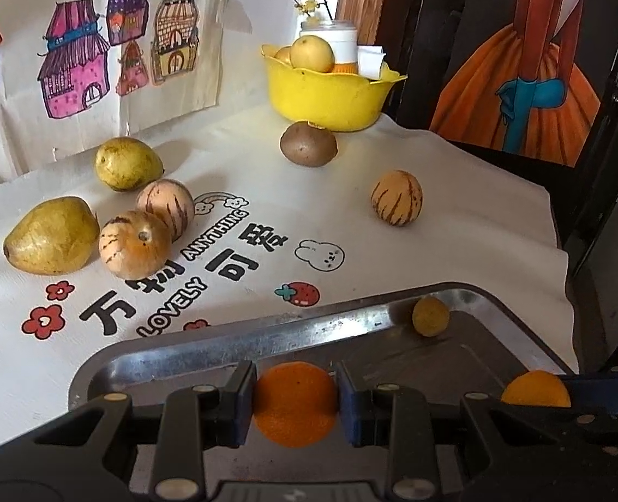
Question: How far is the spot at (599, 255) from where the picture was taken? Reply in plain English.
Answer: In camera coordinates, the spot at (599, 255) has a depth of 55 inches.

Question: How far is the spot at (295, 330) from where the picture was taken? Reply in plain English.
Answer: In camera coordinates, the spot at (295, 330) has a depth of 10 inches.

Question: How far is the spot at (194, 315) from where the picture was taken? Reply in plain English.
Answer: In camera coordinates, the spot at (194, 315) has a depth of 10 inches.

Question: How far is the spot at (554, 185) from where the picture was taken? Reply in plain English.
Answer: In camera coordinates, the spot at (554, 185) has a depth of 44 inches.

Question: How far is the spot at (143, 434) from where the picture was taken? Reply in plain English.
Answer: In camera coordinates, the spot at (143, 434) has a depth of 3 inches.

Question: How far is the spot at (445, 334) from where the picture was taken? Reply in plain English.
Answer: In camera coordinates, the spot at (445, 334) has a depth of 11 inches.

